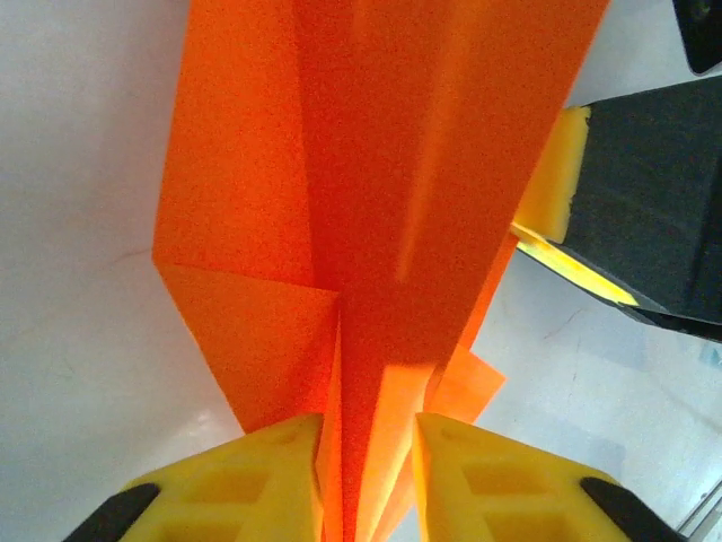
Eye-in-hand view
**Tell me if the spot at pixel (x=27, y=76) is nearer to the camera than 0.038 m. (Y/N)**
N.

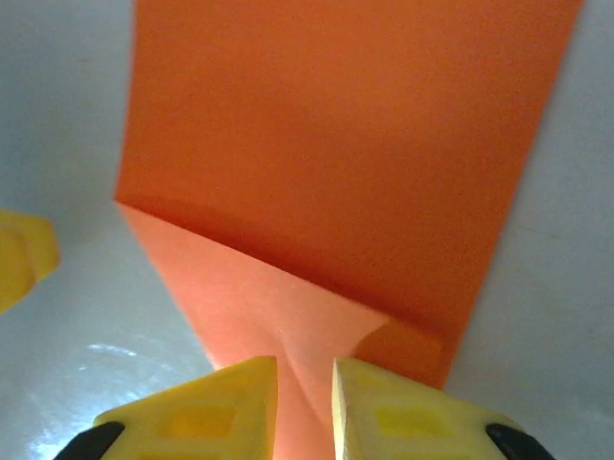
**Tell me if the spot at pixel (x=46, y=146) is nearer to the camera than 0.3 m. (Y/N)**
Y.

